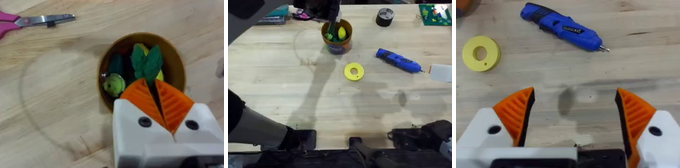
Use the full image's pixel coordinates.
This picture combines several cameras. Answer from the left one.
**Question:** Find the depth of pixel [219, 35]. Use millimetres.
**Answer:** Approx. 380 millimeters.

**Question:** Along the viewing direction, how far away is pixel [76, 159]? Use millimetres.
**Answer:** Approx. 342 millimeters.

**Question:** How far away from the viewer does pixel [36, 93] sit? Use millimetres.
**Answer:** Approx. 342 millimeters.

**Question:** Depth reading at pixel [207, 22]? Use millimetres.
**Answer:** Approx. 379 millimeters.

